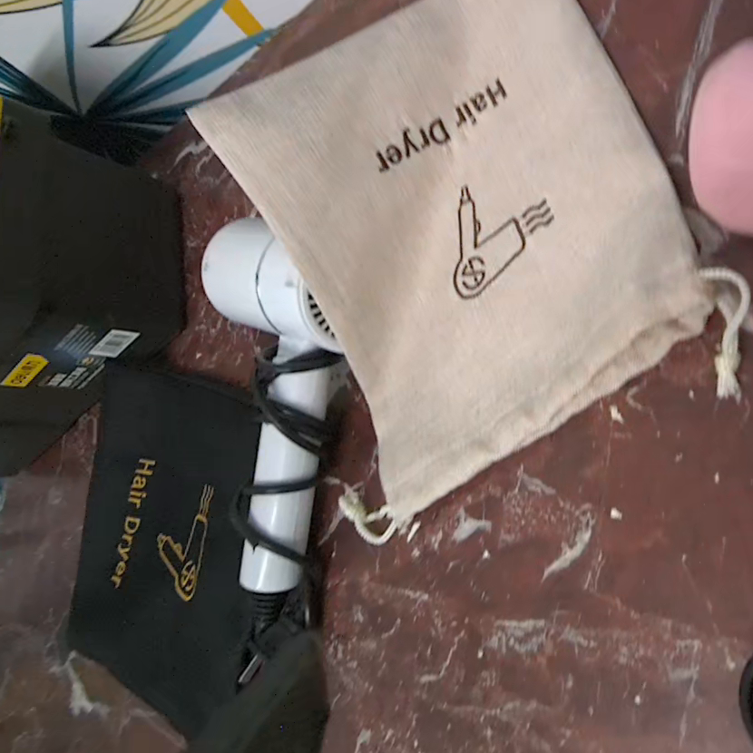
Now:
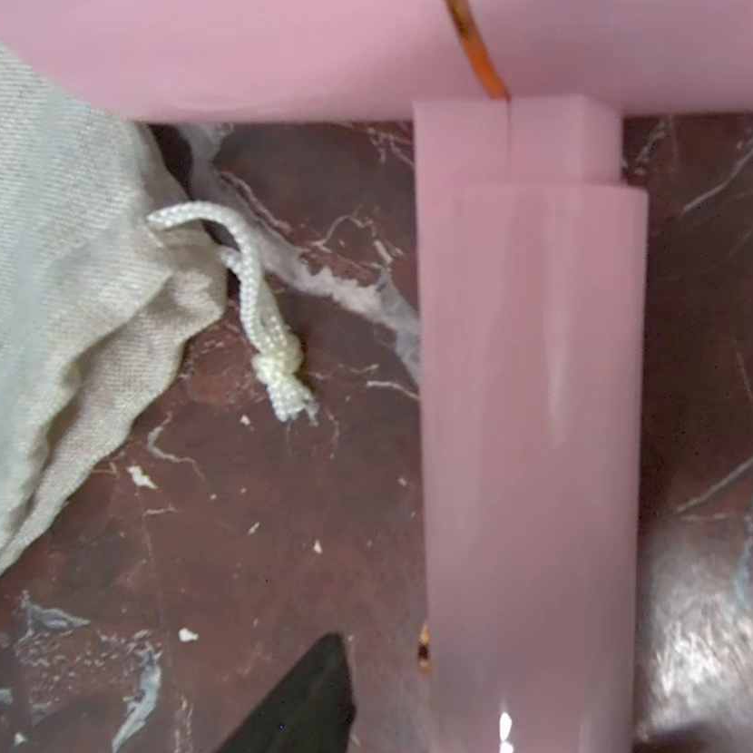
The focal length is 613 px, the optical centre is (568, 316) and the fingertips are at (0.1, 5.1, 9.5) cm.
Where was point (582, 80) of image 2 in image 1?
out of view
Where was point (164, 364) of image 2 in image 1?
[660, 351]
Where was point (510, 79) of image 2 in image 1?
out of view
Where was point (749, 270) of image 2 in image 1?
out of view
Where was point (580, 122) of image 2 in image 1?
out of view
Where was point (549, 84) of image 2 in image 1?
out of view
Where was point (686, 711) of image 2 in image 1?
out of view
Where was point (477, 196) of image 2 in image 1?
out of view
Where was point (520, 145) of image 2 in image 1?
out of view
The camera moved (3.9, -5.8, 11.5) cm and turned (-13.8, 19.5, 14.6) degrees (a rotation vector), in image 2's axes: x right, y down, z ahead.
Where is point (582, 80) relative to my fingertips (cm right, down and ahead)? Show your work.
Match in image 1: out of view, so can't triangulate
Depth ≈ 7.5 cm
Right of the camera ≈ 0.2 cm
Down from the camera ≈ -2.7 cm
Offset = (right, down, depth) - fingertips = (0.2, -2.7, 7.5) - (0.1, 5.1, 9.5) = (0.1, -7.8, -2.0) cm
Would the fingertips close on that exact spot? no
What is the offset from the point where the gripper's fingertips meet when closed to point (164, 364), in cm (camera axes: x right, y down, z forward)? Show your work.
Match in image 1: (660, 351)
Lens distortion: small
With the camera's turn undone = (660, 351) rotated by (13.8, -19.5, -14.6) degrees = (437, 204)
Shift in x = 437 - 164 = 273 px
Pixels from centre = 437 - 568 = -131 px
Depth = (focal length * move right - pixels from centre * move ahead) / shift = (613 * 3.9 - (-131) * 11.5) / 273 = (2390.7 - (-1506.5)) / 273 = 3897.2 / 273 = 14.3 cm
Right of the camera = (x - centre x) * depth / focal length = (164 - 568) * 14.3 / 613 = -9.4 cm
Down from the camera = (y - centre y) * depth / focal length = (364 - 316) * 14.3 / 613 = 1.1 cm
Offset = (right, down, depth) - fingertips = (-9.4, 1.1, 14.3) - (0.1, 5.1, 9.5) = (-9.5, -4.0, 4.8) cm
Would the fingertips close on that exact spot? no
